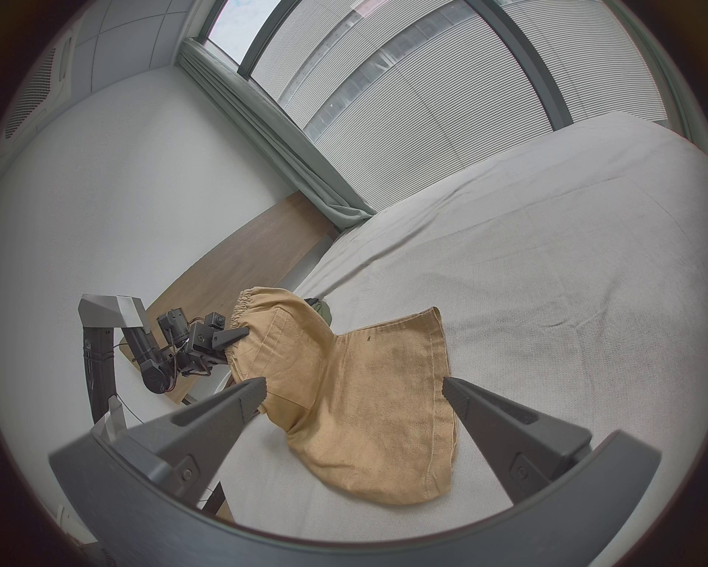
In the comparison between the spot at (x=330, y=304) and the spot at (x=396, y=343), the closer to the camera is the spot at (x=396, y=343).
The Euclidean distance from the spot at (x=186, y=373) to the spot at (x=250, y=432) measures twenty-one centimetres.
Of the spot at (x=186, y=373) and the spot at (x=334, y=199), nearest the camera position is the spot at (x=186, y=373).
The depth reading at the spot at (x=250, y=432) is thirty-five centimetres.
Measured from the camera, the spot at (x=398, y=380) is twenty-five centimetres away.
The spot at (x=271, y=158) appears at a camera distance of one hundred twelve centimetres.
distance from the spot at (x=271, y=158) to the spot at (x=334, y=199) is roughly fifty-four centimetres
